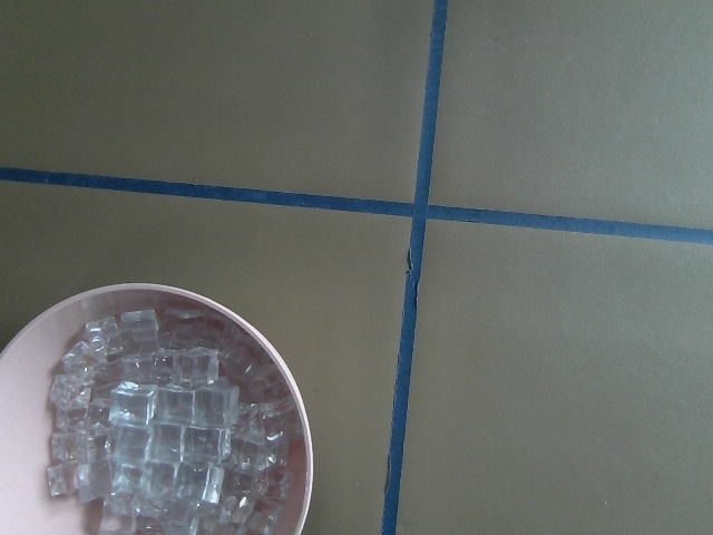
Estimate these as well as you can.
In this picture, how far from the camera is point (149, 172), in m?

0.396 m

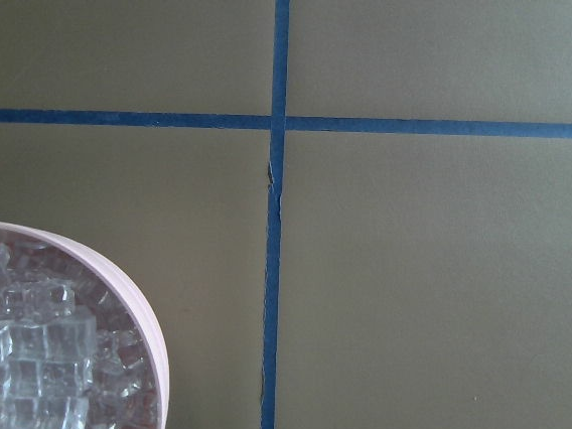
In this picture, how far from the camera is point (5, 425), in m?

0.296 m

